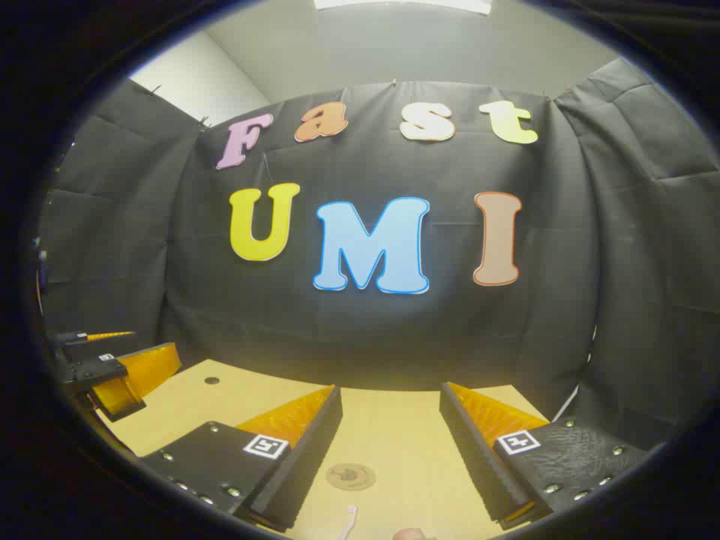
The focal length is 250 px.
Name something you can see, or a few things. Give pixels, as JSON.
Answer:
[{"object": "toothbrush", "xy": [348, 520]}]

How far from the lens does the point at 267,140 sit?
0.82 metres

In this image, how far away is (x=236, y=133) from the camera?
2.815ft

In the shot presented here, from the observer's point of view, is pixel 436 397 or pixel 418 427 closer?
pixel 418 427

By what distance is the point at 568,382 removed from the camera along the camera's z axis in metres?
0.48

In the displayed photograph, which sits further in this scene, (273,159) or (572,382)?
(273,159)

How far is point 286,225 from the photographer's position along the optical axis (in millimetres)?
775

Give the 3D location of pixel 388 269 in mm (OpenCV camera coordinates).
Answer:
(79, -1, 678)

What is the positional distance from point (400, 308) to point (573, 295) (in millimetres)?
543

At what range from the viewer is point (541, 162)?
1.840ft

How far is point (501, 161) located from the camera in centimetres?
60.6

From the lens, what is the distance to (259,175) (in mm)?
812

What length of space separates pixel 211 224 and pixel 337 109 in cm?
72.1

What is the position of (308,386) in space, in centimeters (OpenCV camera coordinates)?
(-17.3, 41.1, 66.9)

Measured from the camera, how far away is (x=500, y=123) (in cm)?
61.1

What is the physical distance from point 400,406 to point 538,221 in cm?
74.1

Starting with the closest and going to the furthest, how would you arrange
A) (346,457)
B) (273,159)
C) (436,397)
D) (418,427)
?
(346,457) → (418,427) → (436,397) → (273,159)

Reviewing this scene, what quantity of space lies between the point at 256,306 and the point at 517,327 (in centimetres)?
85.2
